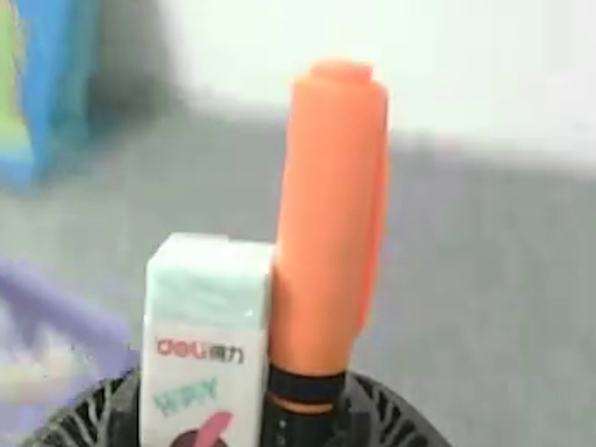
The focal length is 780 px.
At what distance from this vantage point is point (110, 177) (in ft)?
1.891

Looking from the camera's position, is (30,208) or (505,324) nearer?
(505,324)

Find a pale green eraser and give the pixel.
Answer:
[201,430]

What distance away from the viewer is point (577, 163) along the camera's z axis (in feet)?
1.684

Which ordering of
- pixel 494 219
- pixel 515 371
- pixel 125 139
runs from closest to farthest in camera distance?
pixel 515 371
pixel 494 219
pixel 125 139

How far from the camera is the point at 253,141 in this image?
0.592 m

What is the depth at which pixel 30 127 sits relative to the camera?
0.571 meters

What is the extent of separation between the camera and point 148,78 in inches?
26.01

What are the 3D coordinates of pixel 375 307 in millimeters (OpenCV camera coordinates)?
(43, 47, 432)

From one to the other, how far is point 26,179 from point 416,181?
28.1 centimetres

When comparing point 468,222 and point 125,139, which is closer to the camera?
point 468,222

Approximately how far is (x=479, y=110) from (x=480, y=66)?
0.102ft

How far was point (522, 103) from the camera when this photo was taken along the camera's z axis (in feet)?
1.670

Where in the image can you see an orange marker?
[321,274]

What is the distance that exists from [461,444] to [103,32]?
464 mm

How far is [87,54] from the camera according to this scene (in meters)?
0.572

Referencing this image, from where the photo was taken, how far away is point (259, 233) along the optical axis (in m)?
0.498

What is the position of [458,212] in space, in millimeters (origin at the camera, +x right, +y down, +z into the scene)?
(100, -7, 490)

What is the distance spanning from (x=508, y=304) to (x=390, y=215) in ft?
0.348
